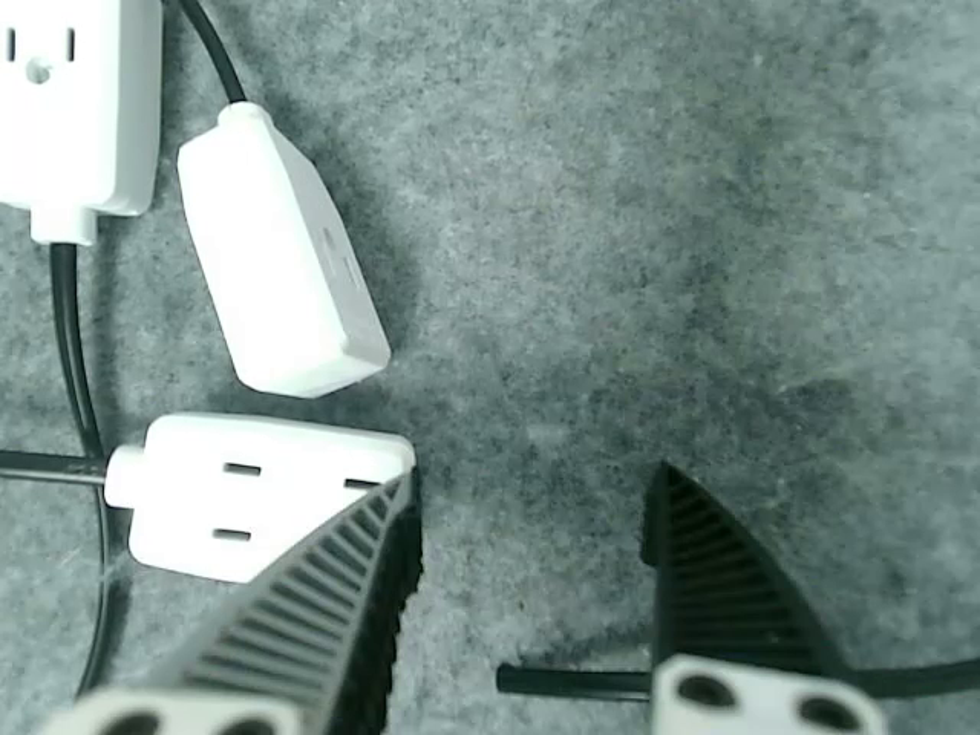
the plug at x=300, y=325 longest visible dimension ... 0.055 metres
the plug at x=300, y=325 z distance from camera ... 0.119 metres
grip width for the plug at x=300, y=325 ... 0.030 metres
